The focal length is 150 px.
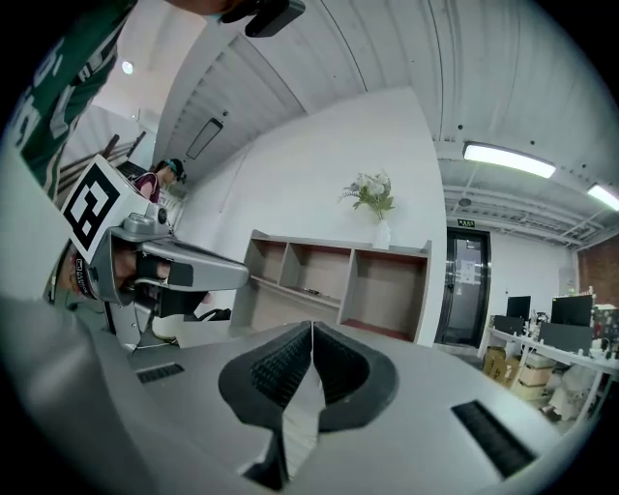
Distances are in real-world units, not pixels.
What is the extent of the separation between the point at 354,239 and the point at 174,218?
14.366ft

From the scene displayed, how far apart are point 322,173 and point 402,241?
2.267ft

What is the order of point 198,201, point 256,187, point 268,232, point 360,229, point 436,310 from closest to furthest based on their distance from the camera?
point 436,310
point 360,229
point 268,232
point 256,187
point 198,201

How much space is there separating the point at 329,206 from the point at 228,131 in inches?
86.79

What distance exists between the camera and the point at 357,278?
2.190ft

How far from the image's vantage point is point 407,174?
68.1cm

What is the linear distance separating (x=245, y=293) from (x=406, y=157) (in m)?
1.325

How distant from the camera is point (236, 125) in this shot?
5.321ft

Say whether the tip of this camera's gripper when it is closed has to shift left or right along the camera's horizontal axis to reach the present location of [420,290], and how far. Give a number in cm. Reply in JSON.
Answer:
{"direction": "right", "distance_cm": 47.0}

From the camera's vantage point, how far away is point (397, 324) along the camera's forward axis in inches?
21.05

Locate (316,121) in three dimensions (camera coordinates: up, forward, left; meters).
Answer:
(1.291, 1.216, -0.072)

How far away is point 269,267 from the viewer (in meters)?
0.947

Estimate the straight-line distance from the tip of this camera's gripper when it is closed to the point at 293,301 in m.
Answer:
0.747

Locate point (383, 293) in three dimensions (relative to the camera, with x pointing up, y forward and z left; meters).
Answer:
(-0.198, 0.598, -0.327)

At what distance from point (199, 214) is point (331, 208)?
7.251ft

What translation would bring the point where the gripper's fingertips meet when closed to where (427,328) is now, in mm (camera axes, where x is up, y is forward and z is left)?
(-283, 371, -506)

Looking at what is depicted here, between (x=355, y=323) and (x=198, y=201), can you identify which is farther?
(x=198, y=201)

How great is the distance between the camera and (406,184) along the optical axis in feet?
2.204

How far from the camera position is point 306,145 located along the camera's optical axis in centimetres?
115.1

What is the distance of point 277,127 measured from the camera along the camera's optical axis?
5.193 feet

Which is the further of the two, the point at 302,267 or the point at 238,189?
the point at 238,189

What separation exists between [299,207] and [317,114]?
1204mm

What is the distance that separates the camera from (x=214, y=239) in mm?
1476

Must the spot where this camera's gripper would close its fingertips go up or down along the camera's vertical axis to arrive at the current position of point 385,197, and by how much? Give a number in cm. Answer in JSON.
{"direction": "up", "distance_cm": 27.1}

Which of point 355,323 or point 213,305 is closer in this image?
point 355,323

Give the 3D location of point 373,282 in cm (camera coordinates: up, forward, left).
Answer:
(-15.5, 62.9, -29.1)

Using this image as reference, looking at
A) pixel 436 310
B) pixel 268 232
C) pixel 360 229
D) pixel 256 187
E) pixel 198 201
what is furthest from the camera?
pixel 198 201
